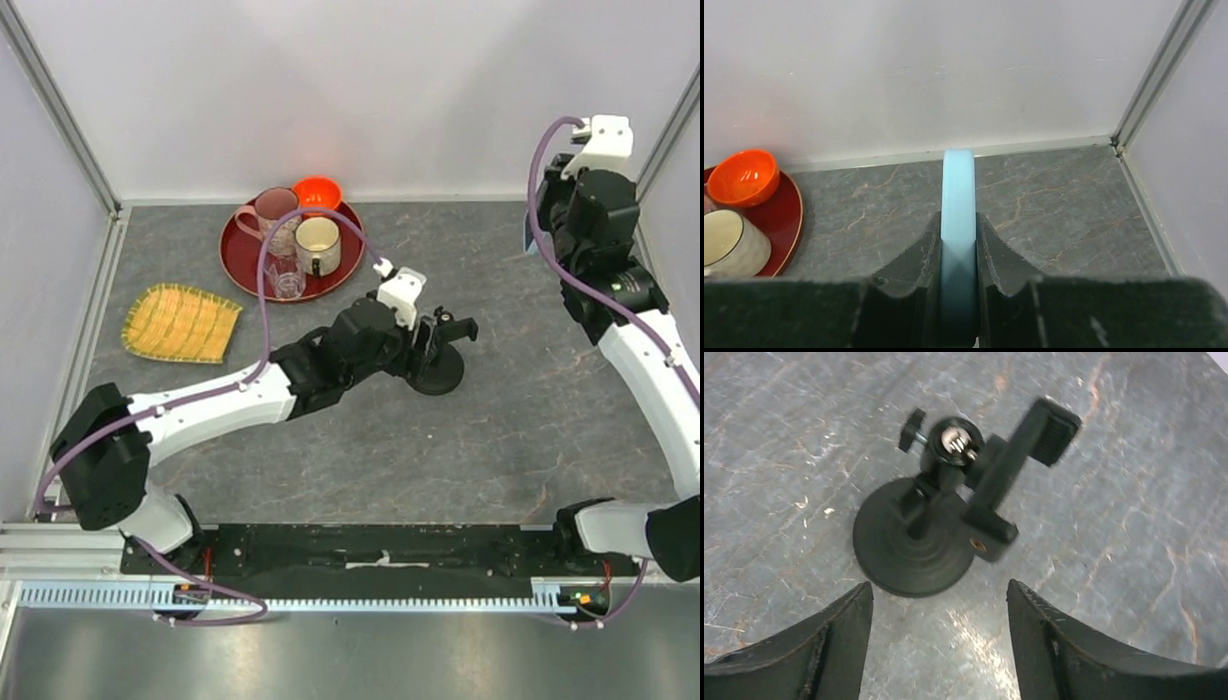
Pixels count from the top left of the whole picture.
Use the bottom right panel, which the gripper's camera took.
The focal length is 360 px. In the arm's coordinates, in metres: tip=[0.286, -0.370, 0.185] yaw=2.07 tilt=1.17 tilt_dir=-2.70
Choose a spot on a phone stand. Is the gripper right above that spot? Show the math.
Phone stand: pixel (922, 542)
Spot straight below the gripper: (913, 622)
Offset right in the picture ~ 0.004 m
Offset up in the picture ~ 0.067 m
Picture right, in the arm's axes = (cos(yaw), sin(yaw)) = (cos(2.07), sin(2.07)) = (-0.479, 0.878)
Picture up, in the arm's axes = (-sin(yaw), cos(yaw)) = (-0.878, -0.479)
Move = offset right * picture right + offset up * picture up = 0.004 * (-0.479, 0.878) + 0.067 * (-0.878, -0.479) = (-0.061, -0.029) m
Target = tip + move = (0.286, -0.370) + (-0.061, -0.029) = (0.225, -0.399) m
Length of the move = sqrt((-0.061)**2 + (-0.029)**2) = 0.068 m
Lined up (within 0.02 m)? 0.068 >= 0.02, so no
